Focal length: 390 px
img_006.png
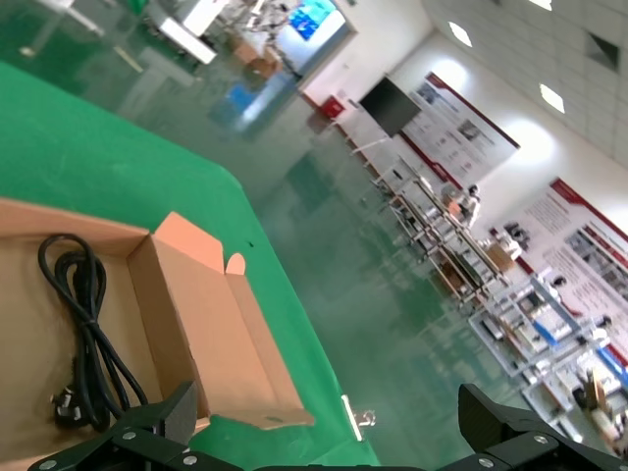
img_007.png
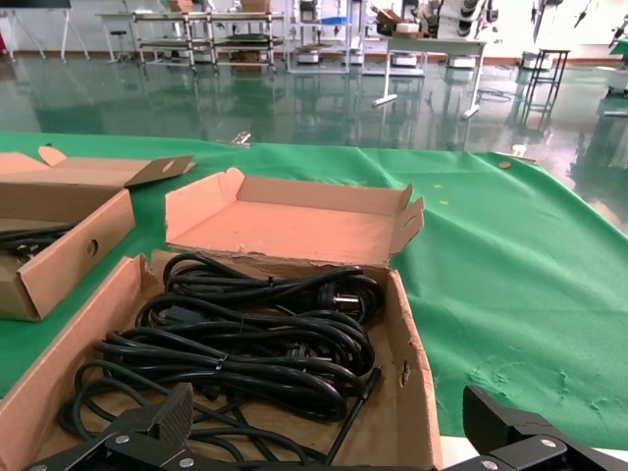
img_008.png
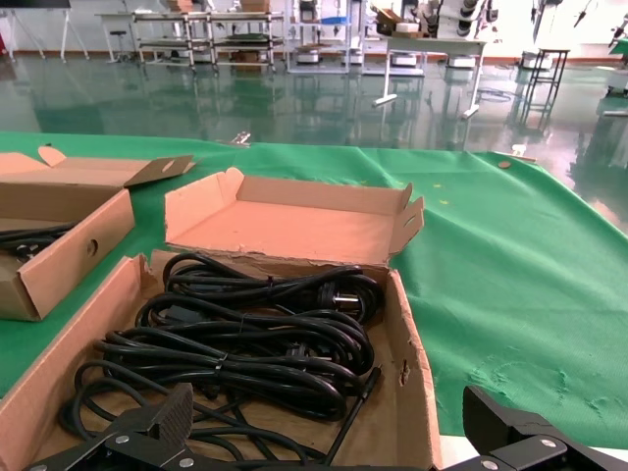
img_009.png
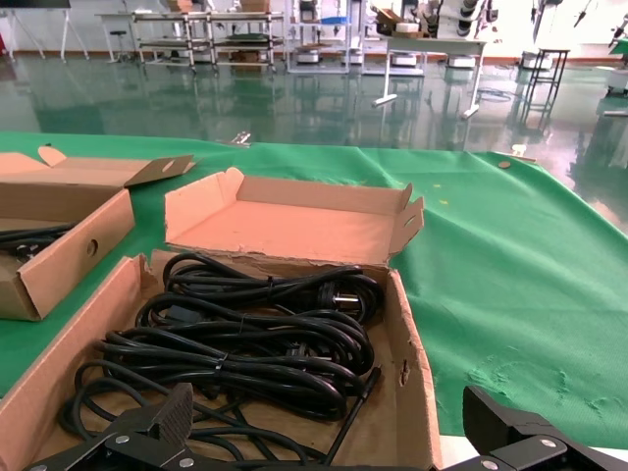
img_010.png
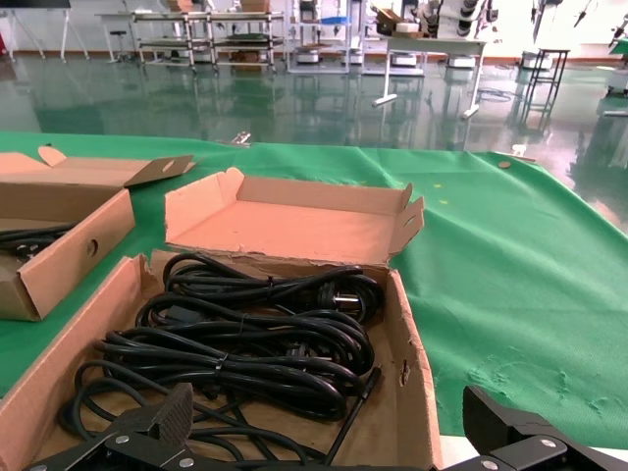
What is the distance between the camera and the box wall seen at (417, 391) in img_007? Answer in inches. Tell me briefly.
Roughly 9.2 inches.
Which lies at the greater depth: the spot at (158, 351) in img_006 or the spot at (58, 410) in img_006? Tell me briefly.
The spot at (158, 351) in img_006 sits farther back.
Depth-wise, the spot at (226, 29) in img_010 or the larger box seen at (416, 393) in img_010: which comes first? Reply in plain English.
The larger box seen at (416, 393) in img_010, by the look of it.
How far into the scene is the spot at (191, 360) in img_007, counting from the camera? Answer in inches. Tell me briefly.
Roughly 10.8 inches from the viewpoint.
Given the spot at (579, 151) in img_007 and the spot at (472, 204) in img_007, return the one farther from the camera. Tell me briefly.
the spot at (579, 151) in img_007
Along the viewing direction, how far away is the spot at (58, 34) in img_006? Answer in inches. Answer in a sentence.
The camera is 100.5 inches from the spot at (58, 34) in img_006.
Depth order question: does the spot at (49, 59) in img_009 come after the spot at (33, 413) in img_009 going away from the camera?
Yes
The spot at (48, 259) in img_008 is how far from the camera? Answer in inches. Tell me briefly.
13.5 inches, roughly.
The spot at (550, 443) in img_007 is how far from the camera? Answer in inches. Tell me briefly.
It's 3.9 inches away.
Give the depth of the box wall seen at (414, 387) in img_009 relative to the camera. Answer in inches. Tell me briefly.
Approximately 9.5 inches.
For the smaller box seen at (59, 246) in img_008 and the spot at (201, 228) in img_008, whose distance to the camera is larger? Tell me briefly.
My answer is the spot at (201, 228) in img_008.
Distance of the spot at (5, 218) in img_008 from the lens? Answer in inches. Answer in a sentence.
The camera is 19.3 inches from the spot at (5, 218) in img_008.
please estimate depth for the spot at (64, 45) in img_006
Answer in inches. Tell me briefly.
Around 99.1 inches.
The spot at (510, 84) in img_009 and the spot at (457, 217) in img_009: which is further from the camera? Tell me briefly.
The spot at (510, 84) in img_009 lies farther out.
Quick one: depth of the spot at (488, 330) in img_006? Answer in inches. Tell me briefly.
The depth is 170.9 inches.
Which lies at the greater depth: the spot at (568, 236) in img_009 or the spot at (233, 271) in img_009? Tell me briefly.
The spot at (568, 236) in img_009 is deeper.
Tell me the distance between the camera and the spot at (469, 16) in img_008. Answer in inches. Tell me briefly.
Approximately 97.4 inches.
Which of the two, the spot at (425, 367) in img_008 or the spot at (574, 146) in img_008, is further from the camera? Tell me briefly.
The spot at (574, 146) in img_008 is more distant.
